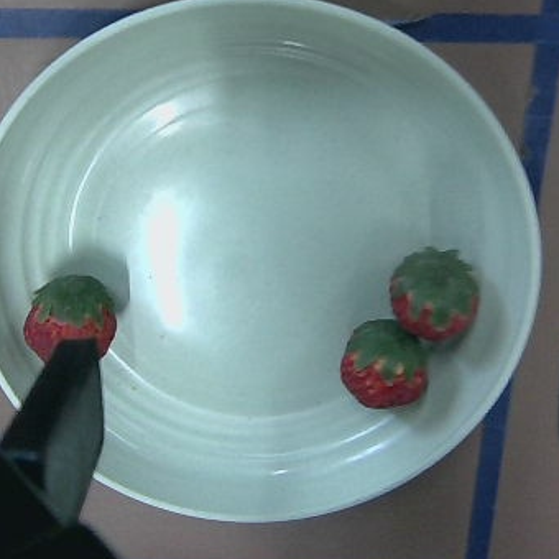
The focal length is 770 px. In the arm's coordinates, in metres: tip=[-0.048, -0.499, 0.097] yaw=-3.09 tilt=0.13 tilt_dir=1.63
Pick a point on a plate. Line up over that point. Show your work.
Plate: at (237, 157)
Going straight down, the gripper lands at: (314, 179)
Error right in the picture ≈ -0.027 m
Error up in the picture ≈ 0.009 m
Picture right, in the arm's axes = (cos(yaw), sin(yaw)) = (cos(-3.09), sin(-3.09)) = (-0.999, -0.052)
Picture up, in the arm's axes = (-sin(yaw), cos(yaw)) = (0.052, -0.999)
Move = error right · picture right + error up · picture up = -0.027 · (-0.999, -0.052) + 0.009 · (0.052, -0.999) = (0.027, -0.008) m
Goal = tip + move = (-0.048, -0.499) + (0.027, -0.008) = (-0.021, -0.507) m
Length of the move = √(0.027² + (-0.008)²) = 0.028 m
Already lined up (within 0.02 m)? 0.028 ≥ 0.02, so no
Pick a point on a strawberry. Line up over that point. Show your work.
Strawberry: at (383, 359)
Going straight down, the gripper lands at: (314, 179)
Error right in the picture ≈ 0.023 m
Error up in the picture ≈ -0.059 m
Picture right, in the arm's axes = (cos(yaw), sin(yaw)) = (cos(-3.09), sin(-3.09)) = (-0.999, -0.052)
Picture up, in the arm's axes = (-sin(yaw), cos(yaw)) = (0.052, -0.999)
Move = error right · picture right + error up · picture up = 0.023 · (-0.999, -0.052) + (-0.059) · (0.052, -0.999) = (-0.026, 0.058) m
Goal = tip + move = (-0.048, -0.499) + (-0.026, 0.058) = (-0.074, -0.441) m
Length of the move = √((-0.026)² + 0.058²) = 0.064 m
Already lined up (within 0.02 m)? 0.064 ≥ 0.02, so no
